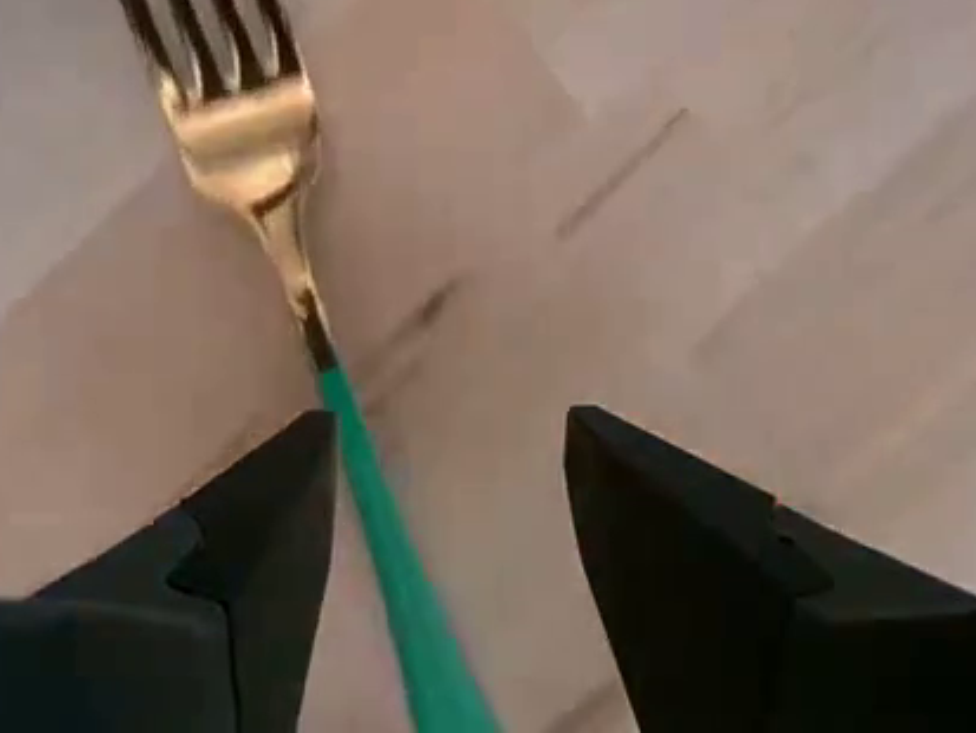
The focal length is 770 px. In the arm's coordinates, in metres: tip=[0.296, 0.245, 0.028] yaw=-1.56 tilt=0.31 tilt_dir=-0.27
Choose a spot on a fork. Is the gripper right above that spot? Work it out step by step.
Fork: at (244, 131)
Going straight down, the gripper lands at: (428, 411)
Error right in the image ~ -0.032 m
Error up in the image ~ 0.050 m
Image right, in the arm's axes = (cos(yaw), sin(yaw)) = (cos(-1.56), sin(-1.56)) = (0.011, -1.000)
Image up, in the arm's axes = (-sin(yaw), cos(yaw)) = (1.000, 0.011)
Move = error right * image right + error up * image up = -0.032 * (0.011, -1.000) + 0.050 * (1.000, 0.011) = (0.050, 0.033) m
Target = tip + move = (0.296, 0.245) + (0.050, 0.033) = (0.346, 0.278) m
Distance to move = sqrt(0.050**2 + 0.033**2) = 0.060 m
Lined up (within 0.02 m)? 0.060 >= 0.02, so no
